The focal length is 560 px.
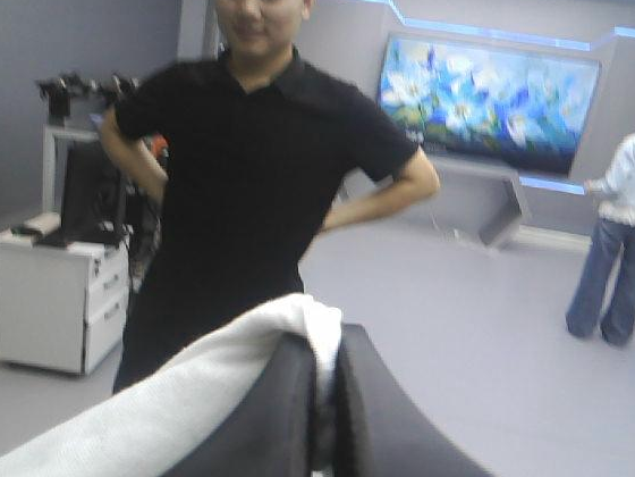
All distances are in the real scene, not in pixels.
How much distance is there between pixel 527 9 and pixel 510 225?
1511 mm

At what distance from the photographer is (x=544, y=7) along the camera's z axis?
3769 mm

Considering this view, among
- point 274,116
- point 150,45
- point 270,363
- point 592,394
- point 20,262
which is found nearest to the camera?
point 270,363

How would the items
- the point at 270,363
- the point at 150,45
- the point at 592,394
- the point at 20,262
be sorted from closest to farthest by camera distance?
1. the point at 270,363
2. the point at 20,262
3. the point at 592,394
4. the point at 150,45

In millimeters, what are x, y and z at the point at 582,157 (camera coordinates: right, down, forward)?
(1874, -576, 3972)

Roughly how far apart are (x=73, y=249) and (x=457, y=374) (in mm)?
1646

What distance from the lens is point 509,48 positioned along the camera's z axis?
3807 millimetres

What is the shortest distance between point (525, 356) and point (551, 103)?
195.6cm

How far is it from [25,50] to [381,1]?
238.4 cm

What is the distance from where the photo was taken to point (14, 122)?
2.55 m

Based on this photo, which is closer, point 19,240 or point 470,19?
point 19,240

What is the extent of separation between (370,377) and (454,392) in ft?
7.85

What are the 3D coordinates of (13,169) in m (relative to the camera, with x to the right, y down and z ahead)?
(-1.421, -0.322, 2.630)

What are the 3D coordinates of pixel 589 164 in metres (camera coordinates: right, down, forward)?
(1.924, -0.528, 3.979)

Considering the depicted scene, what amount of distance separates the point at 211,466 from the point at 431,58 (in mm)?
4102

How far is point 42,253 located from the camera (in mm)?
1943

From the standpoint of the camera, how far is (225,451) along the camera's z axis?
0.241 ft

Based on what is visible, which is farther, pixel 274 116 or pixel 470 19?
pixel 470 19

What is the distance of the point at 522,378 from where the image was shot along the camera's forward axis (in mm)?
2533

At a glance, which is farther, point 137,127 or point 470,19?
point 470,19

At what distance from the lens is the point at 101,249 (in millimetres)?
1995

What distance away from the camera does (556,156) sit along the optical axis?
12.956 feet

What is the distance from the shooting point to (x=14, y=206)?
8.876 ft
